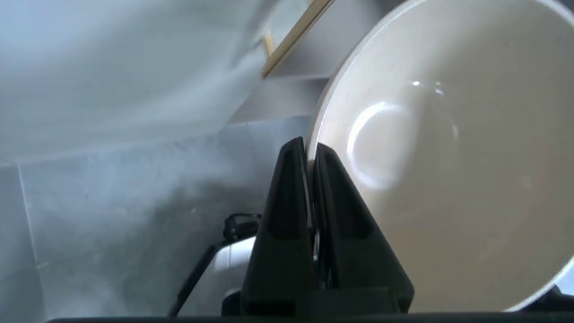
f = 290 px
How far is point x=164, y=181 from point x=126, y=198? (Unit: centimeters) Digits only. Answer: 9.8
depth check: point x=428, y=279 beyond point x=238, y=146? Answer: No.
how far point x=30, y=275 from point x=300, y=104
(Unit: centimeters) Digits only. Answer: 72.3
Depth estimate for point x=458, y=205, please. (Unit: centimeters) Digits only. Answer: 17.2
